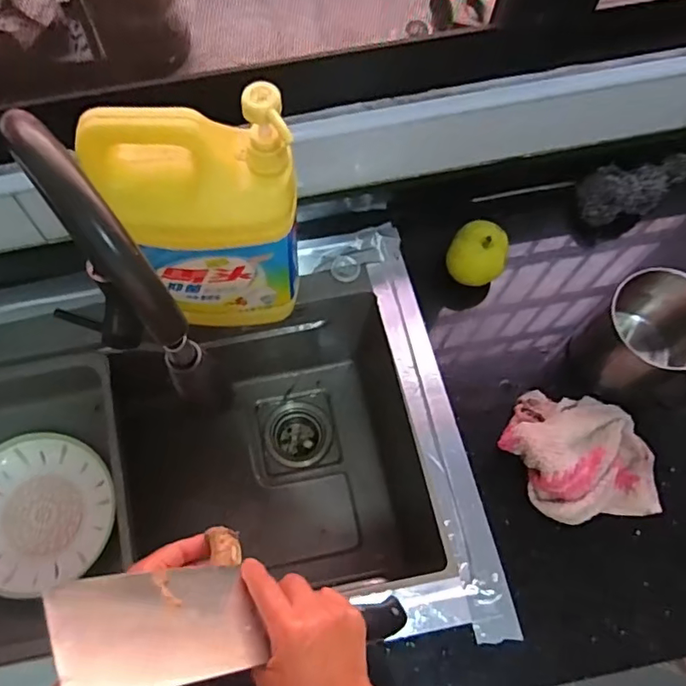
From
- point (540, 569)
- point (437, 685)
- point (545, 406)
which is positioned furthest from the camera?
point (545, 406)

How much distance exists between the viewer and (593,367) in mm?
639

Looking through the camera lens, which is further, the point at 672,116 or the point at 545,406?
the point at 672,116

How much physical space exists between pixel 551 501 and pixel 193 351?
0.422 metres

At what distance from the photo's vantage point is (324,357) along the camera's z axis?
886 millimetres

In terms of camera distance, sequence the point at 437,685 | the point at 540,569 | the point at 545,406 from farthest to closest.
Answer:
1. the point at 545,406
2. the point at 540,569
3. the point at 437,685

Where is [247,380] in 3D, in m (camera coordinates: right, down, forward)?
(-0.157, 0.067, 0.854)

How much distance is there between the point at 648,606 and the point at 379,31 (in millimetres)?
723

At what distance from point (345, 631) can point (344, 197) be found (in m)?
0.546

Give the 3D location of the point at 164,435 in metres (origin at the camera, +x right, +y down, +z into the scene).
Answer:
(-0.271, 0.144, 0.778)

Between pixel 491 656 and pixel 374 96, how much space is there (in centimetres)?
60.5

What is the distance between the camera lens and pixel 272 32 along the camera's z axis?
26.97 inches

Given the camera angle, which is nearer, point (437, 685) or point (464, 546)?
point (437, 685)

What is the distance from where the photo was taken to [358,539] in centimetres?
76.7

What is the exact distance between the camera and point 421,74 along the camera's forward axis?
61.5 cm

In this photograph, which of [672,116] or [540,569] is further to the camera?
[672,116]

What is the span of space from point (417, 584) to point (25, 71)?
2.276 feet

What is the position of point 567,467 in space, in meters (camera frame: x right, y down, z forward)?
(0.238, 0.139, 0.581)

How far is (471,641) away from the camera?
54.0 cm

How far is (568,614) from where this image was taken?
56.2 cm

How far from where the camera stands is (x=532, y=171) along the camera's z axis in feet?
2.536

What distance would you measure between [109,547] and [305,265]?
1.428 feet

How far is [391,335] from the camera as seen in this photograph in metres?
0.685
